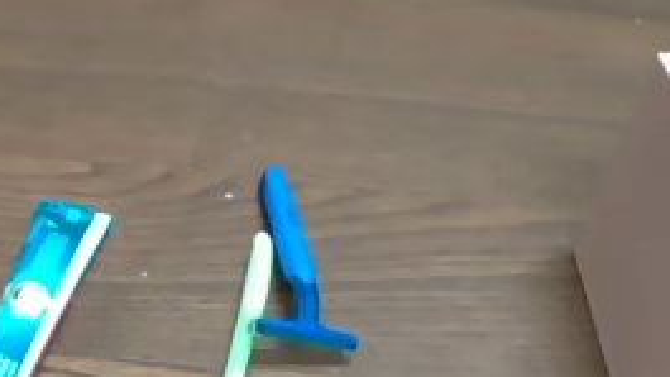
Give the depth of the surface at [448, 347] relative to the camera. approx. 33.2 centimeters
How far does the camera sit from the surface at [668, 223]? approx. 30.3 centimeters
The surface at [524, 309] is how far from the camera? approx. 35.7 centimeters
